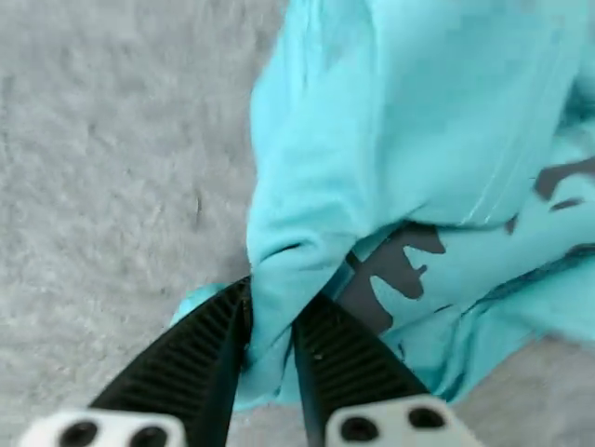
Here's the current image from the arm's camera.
farther from lens, the spot at column 378, row 238 or the spot at column 123, row 28: the spot at column 123, row 28
farther from lens, the spot at column 205, row 347 or the teal shirt @ column 409, row 140: the teal shirt @ column 409, row 140
farther from lens, the spot at column 428, row 413 or the spot at column 271, row 299: the spot at column 271, row 299
